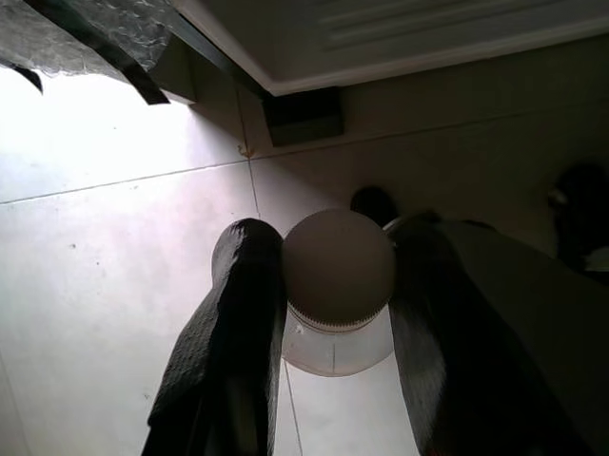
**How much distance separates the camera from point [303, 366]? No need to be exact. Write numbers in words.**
one hundred twenty-two millimetres

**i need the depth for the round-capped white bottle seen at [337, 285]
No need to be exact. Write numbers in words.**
eighty-seven millimetres

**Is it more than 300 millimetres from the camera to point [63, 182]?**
yes

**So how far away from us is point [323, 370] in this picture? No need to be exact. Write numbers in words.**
one hundred twenty-two millimetres

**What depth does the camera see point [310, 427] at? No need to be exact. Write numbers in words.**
seven hundred ten millimetres

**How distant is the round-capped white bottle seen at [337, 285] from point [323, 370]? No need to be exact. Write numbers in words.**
forty-eight millimetres

